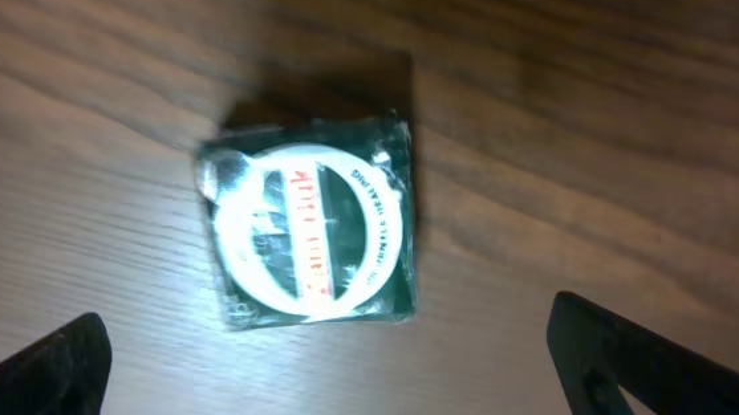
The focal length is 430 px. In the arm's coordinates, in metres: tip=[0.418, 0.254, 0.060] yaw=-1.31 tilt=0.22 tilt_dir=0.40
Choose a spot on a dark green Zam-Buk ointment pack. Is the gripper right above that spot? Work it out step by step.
Dark green Zam-Buk ointment pack: at (308, 186)
Spot straight below the gripper: (321, 273)
Offset right in the image ≈ -0.003 m
Offset up in the image ≈ 0.027 m
Image right, in the arm's axes = (cos(yaw), sin(yaw)) = (cos(-1.31), sin(-1.31)) = (0.258, -0.966)
Image up, in the arm's axes = (-sin(yaw), cos(yaw)) = (0.966, 0.258)
Move = offset right × image right + offset up × image up = -0.003 × (0.258, -0.966) + 0.027 × (0.966, 0.258) = (0.025, 0.010) m
New position = tip + move = (0.418, 0.254) + (0.025, 0.010) = (0.443, 0.264) m
Distance to move = √(0.025² + 0.010²) = 0.027 m
Lined up (within 0.02 m)? 0.027 ≥ 0.02, so no
